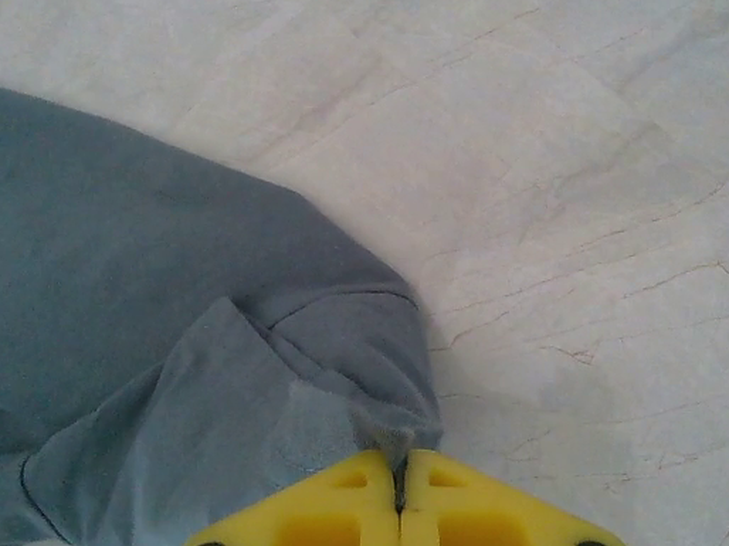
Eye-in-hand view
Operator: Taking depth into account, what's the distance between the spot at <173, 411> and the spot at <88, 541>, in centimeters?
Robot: 7.2 centimeters.
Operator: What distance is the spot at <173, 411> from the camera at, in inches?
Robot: 9.6 inches.
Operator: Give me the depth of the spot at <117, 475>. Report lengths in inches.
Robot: 9.8 inches.
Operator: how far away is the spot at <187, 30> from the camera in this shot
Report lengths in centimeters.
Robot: 33.6 centimeters.
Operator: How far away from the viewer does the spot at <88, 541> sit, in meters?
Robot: 0.252 meters.
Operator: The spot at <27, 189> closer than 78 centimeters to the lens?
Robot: Yep.
